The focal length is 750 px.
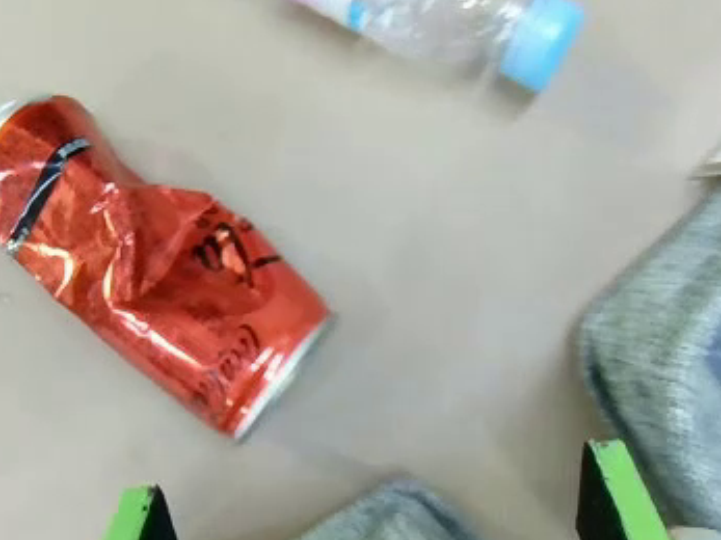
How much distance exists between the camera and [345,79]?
0.860 feet

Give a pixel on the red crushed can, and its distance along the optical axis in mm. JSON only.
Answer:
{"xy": [144, 262], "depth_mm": 211}

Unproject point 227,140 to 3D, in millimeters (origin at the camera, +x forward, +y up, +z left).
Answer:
(260, 46, 47)

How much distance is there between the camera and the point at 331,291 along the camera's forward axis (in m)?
0.253

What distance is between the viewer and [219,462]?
247mm

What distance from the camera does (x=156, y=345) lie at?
203 mm

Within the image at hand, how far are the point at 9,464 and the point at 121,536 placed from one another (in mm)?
155

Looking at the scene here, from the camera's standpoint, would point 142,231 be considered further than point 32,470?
No

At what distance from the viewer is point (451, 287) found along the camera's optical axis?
25.3 cm

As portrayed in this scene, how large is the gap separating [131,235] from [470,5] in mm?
123

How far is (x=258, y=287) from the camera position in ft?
0.696

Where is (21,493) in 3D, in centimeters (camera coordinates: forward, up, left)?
(24.6, -8.2, 12.2)

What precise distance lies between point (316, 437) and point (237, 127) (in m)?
0.112

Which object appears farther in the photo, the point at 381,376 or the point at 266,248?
the point at 381,376

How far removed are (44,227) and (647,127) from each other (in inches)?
8.24

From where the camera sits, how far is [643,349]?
192 millimetres

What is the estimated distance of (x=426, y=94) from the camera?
261 mm
